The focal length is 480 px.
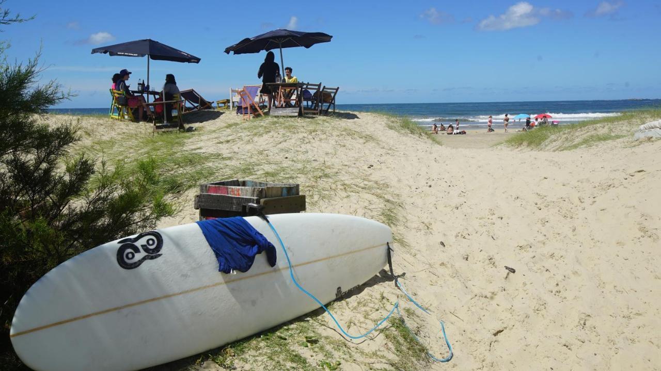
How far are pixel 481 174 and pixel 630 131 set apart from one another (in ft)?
18.0

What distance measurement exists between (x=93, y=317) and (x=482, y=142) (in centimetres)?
1758

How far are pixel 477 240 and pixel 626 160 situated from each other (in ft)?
11.1

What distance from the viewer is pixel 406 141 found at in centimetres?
1059

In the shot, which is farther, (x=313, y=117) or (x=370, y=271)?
(x=313, y=117)

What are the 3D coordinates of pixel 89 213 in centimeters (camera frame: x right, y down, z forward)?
(-188, 22, 372)

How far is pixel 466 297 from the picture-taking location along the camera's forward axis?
5.01 meters

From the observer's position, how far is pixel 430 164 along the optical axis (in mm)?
8570

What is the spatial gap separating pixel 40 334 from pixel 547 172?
717cm

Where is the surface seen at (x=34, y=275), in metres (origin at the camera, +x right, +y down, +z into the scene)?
(-2.05, 0.63, 3.31)

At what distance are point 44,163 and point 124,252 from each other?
169cm

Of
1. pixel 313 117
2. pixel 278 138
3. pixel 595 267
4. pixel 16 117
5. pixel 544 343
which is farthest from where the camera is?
pixel 313 117

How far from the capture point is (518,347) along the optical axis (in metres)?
4.47

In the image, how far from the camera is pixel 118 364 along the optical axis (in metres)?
3.14

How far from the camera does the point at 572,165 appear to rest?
25.5 feet

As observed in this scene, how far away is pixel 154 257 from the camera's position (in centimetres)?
334

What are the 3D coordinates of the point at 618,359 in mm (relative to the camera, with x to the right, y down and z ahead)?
(2644, 1600, 4371)

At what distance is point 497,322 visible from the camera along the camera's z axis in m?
4.73

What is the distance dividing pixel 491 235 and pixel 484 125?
3191cm

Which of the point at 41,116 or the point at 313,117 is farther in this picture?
the point at 313,117

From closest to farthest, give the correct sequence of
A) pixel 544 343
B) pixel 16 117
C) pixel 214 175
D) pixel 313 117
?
pixel 16 117, pixel 544 343, pixel 214 175, pixel 313 117

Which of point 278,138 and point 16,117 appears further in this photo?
point 278,138

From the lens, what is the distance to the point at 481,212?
667cm
